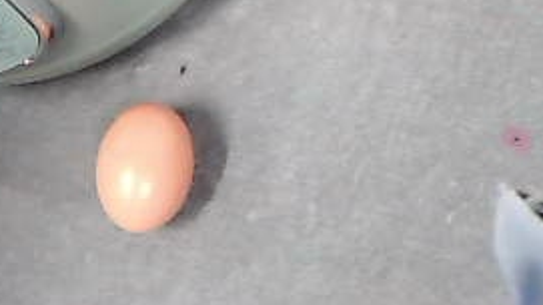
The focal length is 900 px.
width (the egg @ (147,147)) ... 1.6 inches
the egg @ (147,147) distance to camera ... 15.3 inches
